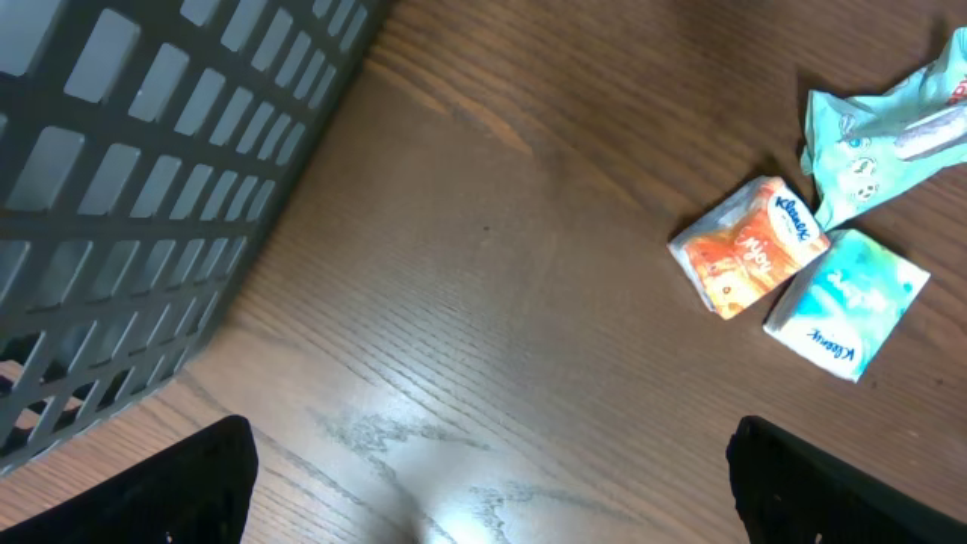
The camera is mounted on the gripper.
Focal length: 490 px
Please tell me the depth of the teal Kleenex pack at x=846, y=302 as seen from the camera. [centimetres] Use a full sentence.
Looking through the camera, the teal Kleenex pack at x=846, y=302 is about 27.2 centimetres away.
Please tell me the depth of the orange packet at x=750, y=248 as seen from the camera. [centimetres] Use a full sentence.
Looking through the camera, the orange packet at x=750, y=248 is about 27.1 centimetres away.
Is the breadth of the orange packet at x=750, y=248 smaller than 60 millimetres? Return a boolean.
false
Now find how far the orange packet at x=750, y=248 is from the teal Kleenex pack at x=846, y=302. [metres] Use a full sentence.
The orange packet at x=750, y=248 lies at a distance from the teal Kleenex pack at x=846, y=302 of about 0.063 metres.
